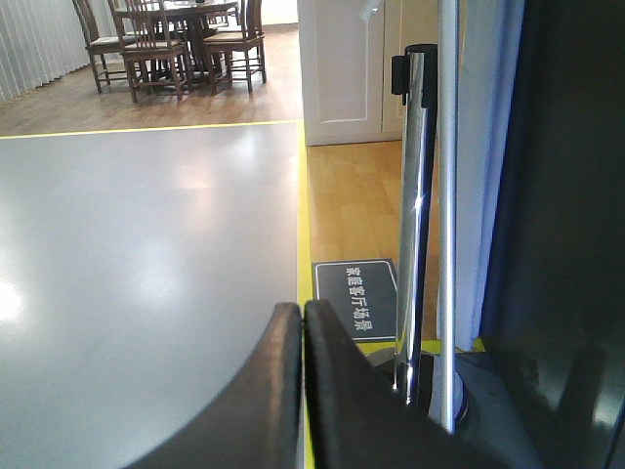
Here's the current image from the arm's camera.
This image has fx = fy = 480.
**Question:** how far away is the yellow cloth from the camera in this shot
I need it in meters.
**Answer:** No yellow cloth in view, so I can't say.

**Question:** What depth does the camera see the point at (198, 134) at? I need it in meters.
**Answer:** The camera is 3.10m from the point at (198, 134).

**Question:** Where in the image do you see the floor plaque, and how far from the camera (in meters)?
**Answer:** (355, 299), 1.59m

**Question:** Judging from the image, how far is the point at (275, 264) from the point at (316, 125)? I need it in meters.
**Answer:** Approximately 1.64m.

